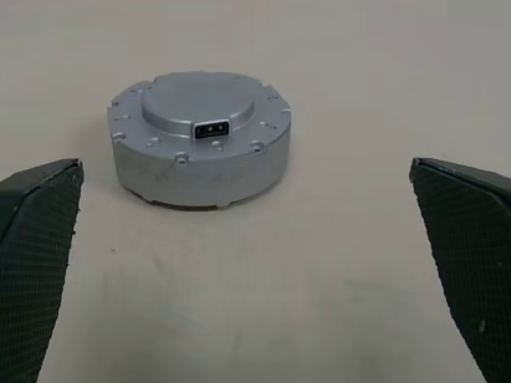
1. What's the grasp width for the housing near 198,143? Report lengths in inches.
3.1 inches
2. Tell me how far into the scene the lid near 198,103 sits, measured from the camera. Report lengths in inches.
8.7 inches
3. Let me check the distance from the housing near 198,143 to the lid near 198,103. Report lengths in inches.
0.9 inches
